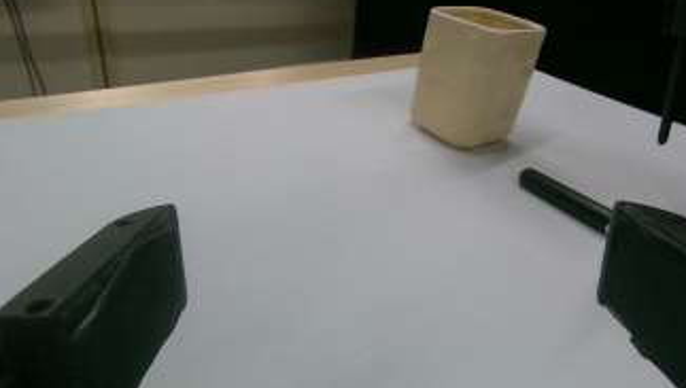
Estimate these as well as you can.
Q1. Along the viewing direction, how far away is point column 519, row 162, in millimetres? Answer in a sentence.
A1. Point column 519, row 162 is at a depth of 411 mm.

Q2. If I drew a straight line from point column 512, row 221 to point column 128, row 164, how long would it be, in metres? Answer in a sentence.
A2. From point column 512, row 221 to point column 128, row 164 it is 0.278 m.

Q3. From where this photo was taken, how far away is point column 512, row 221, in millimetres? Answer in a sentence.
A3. Seen from the camera, point column 512, row 221 lies at a depth of 330 mm.

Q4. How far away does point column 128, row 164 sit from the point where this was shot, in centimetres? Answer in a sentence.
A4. Looking through the camera, point column 128, row 164 is about 33.0 cm away.

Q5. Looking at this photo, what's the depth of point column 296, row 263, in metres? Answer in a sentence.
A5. Point column 296, row 263 lies at roughly 0.265 m from the camera.

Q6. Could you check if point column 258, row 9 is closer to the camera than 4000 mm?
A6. Yes

